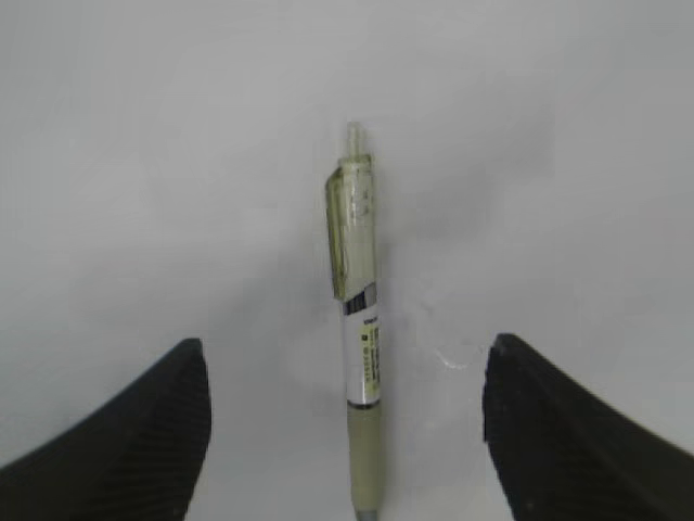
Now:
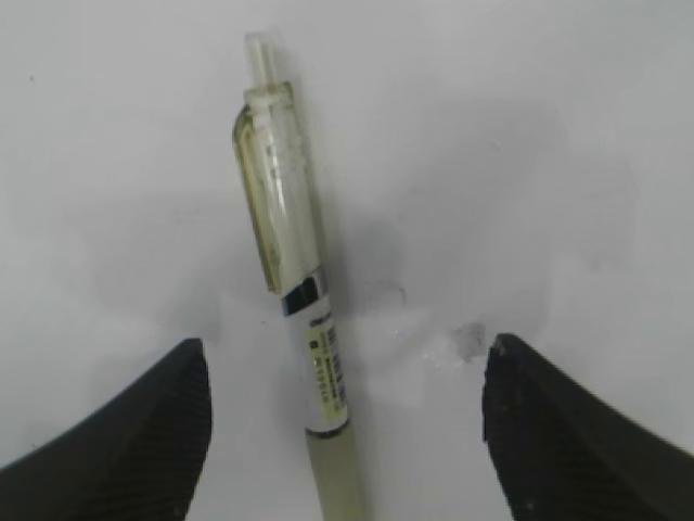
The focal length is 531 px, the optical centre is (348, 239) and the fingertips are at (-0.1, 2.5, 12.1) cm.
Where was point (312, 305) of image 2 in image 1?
[365, 309]
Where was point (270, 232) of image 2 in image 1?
[342, 255]
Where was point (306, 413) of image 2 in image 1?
[350, 388]
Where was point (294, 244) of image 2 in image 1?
[359, 264]
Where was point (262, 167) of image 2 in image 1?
[345, 209]
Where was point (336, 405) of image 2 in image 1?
[374, 385]
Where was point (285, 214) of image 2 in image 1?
[356, 242]
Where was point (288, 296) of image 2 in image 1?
[349, 302]
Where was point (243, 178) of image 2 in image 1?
[327, 215]
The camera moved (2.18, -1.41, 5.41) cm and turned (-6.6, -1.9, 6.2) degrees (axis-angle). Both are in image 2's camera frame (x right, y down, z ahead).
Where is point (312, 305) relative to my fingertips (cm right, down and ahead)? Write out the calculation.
In image 1: (365, 309)
Lens distortion: small
Without the rotation = (365, 309) rotated by (6.6, 1.9, -6.2) degrees = (387, 244)
Disparity in x = 387 − 312 = 75 px
Pixels from centre = 387 − 348 = 39 px
Depth = (focal length × move right − pixels from centre × move ahead) / disparity = (531 × 2.18 − 39 × 5.41) / 75 = (1157.58 − 210.99) / 75 = 946.59 / 75 = 12.6 cm
Right of the camera = (x − centre x) × depth / focal length = (312 − 348) × 12.6 / 531 = -0.9 cm
Down from the camera = (y − centre y) × depth / focal length = (305 − 239) × 12.6 / 531 = 1.6 cm
From the fingertips = (right, down, depth) − fingertips = (-0.9, 1.6, 12.6) − (-0.1, 2.5, 12.1) = (-0.8, -0.9, 0.5) cm
Would closing now pinch that exact spot? maybe
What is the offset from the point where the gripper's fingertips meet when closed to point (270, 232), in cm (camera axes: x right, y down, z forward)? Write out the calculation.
In image 1: (342, 255)
Lens distortion: small
Without the rotation = (342, 255) rotated by (6.6, 1.9, -6.2) degrees = (358, 193)
Disparity in x = 358 − 270 = 88 px
Pixels from centre = 358 − 348 = 10 px
Depth = (focal length × move right − pixels from centre × move ahead) / disparity = (531 × 2.18 − 10 × 5.41) / 88 = (1157.58 − 54.1) / 88 = 1103.48 / 88 = 12.5 cm
Right of the camera = (x − centre x) × depth / focal length = (270 − 348) × 12.5 / 531 = -1.8 cm
Down from the camera = (y − centre y) × depth / focal length = (232 − 239) × 12.5 / 531 = -0.2 cm
From the fingertips = (right, down, depth) − fingertips = (-1.8, -0.2, 12.5) − (-0.1, 2.5, 12.1) = (-1.7, -2.7, 0.4) cm
Would closing now pinch that exact spot? no
